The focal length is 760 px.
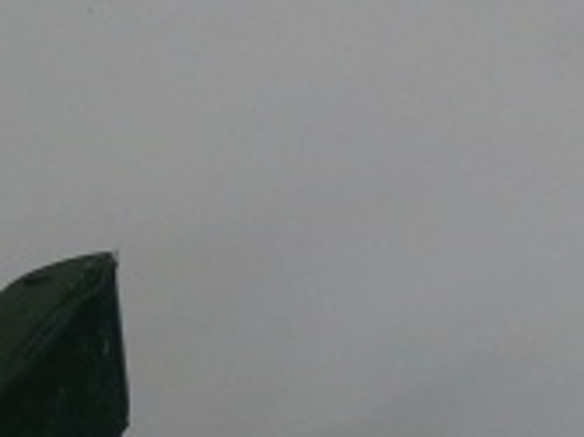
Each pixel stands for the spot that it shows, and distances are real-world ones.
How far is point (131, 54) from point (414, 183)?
0.105 m

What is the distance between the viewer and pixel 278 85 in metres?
0.249

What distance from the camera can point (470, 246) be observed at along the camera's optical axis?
204 millimetres

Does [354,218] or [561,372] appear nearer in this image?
[561,372]

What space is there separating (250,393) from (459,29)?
0.544 ft

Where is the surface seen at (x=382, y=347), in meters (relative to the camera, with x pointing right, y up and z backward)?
(0.022, -0.031, -0.181)

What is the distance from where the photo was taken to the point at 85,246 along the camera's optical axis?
0.200 metres

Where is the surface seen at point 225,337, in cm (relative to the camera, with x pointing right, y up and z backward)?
(-1.6, -2.8, -18.2)

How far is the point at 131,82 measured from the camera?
9.70 inches

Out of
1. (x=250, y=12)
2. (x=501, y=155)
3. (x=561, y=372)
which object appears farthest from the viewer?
(x=250, y=12)

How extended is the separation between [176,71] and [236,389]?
11.9 cm

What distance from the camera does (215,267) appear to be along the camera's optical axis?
0.645 feet

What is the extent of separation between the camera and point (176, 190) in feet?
0.704

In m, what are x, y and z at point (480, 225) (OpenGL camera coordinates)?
(0.053, -0.002, -0.210)

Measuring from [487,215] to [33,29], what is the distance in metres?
0.163

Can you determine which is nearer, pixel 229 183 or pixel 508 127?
pixel 229 183

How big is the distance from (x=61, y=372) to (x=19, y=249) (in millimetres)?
124

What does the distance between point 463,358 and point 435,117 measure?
0.090 m

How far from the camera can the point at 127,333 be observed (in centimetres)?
18.2

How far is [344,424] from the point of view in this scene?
16.7cm

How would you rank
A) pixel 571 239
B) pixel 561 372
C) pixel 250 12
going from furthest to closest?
pixel 250 12, pixel 571 239, pixel 561 372

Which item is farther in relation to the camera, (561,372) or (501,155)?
(501,155)

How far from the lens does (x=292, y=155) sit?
0.742ft
